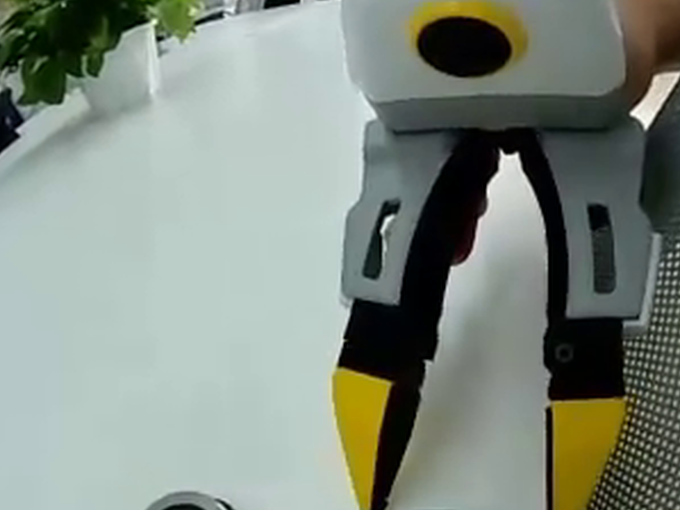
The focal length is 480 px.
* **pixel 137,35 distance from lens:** 67.8 cm.
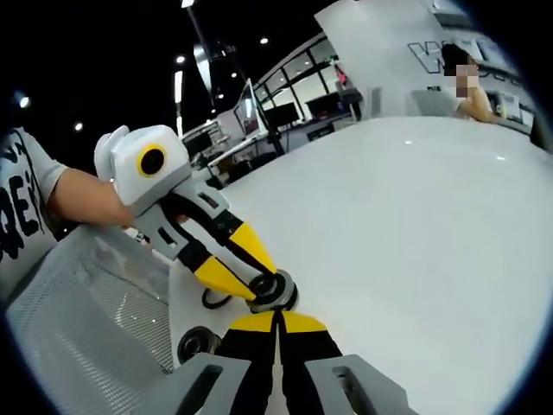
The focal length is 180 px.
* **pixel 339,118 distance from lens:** 177.6 cm.
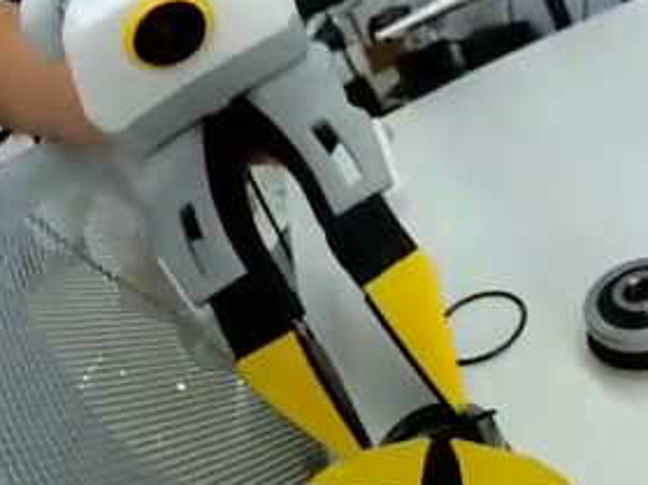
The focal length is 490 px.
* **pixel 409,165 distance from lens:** 39.8 cm.
